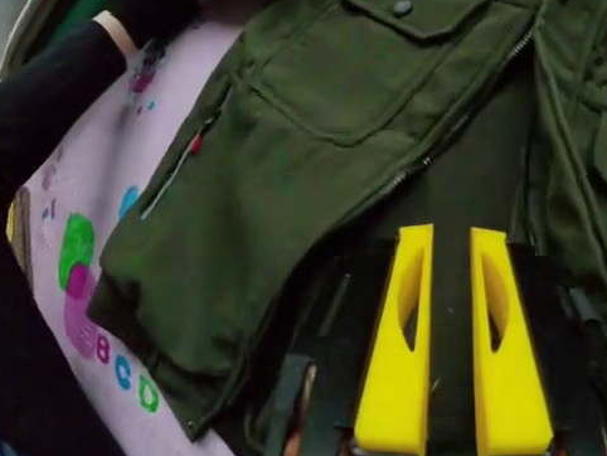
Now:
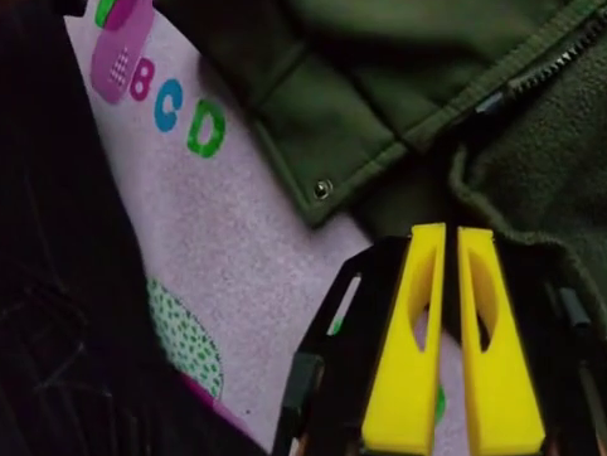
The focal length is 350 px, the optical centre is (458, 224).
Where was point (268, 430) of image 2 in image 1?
out of view
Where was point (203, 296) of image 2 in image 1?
out of view
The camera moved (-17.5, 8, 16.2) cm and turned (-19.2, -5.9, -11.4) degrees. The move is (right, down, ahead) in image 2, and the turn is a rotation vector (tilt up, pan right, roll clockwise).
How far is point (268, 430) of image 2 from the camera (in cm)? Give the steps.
Same point in image 1: out of view, so can't triangulate
Estimated depth: about 20.2 cm
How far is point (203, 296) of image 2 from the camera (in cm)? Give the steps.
Same point in image 1: out of view, so can't triangulate
Estimated depth: about 19.7 cm
